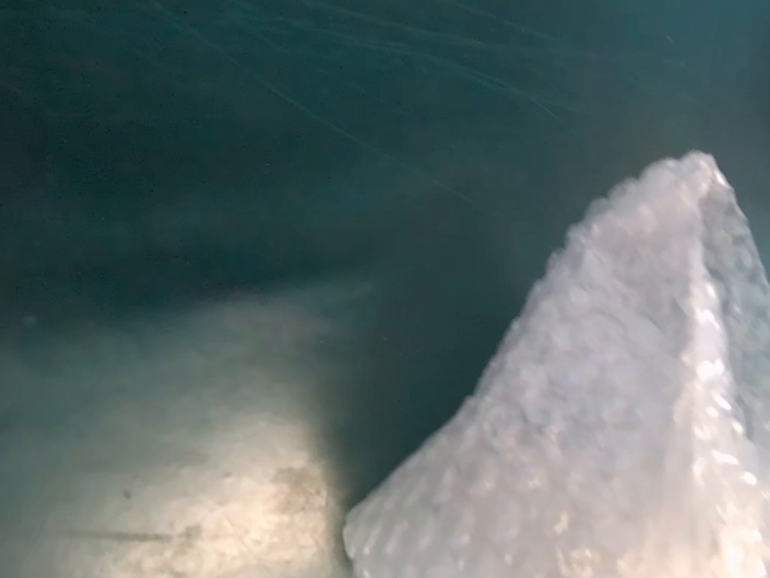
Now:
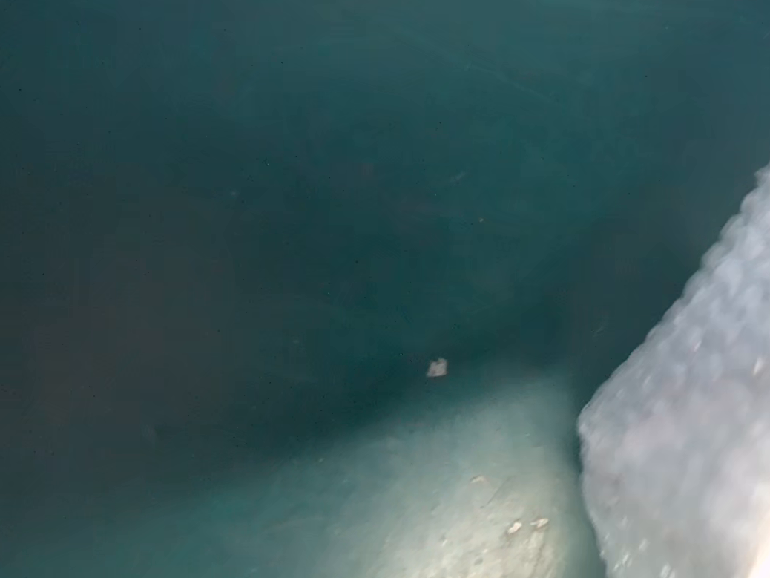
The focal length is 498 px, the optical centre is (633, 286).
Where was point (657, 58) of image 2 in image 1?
[589, 165]
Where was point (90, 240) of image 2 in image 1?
out of view
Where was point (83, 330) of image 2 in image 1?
out of view
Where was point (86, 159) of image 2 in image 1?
out of view
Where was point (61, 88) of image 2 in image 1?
out of view
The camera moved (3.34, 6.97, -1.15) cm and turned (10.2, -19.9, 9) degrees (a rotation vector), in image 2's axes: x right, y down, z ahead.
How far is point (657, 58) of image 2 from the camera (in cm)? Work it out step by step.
Match in image 1: (589, 165)
Lens distortion: small, but non-square pixels can throw off triangulation
Depth by eye ≈ 18.7 cm
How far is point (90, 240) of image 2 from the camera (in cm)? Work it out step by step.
Match in image 1: out of view, so can't triangulate
Depth by eye ≈ 12.9 cm
